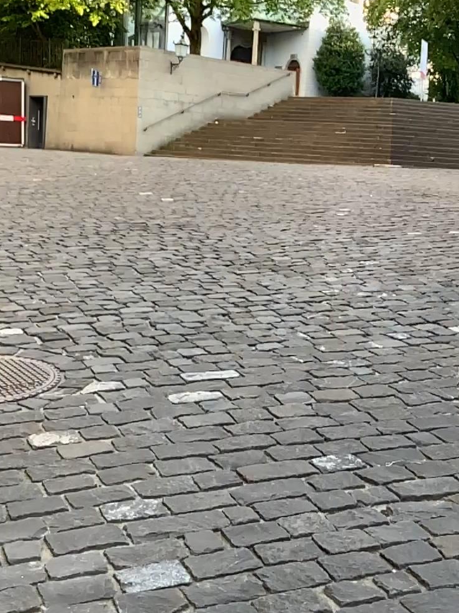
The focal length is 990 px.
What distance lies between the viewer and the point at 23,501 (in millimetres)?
3205

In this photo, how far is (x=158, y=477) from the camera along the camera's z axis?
135 inches

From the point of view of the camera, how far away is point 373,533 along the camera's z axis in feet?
10.1

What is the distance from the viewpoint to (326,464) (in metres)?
3.63

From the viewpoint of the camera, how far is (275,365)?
15.7ft

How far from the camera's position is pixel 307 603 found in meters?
2.65

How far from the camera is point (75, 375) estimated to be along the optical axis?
4520 mm
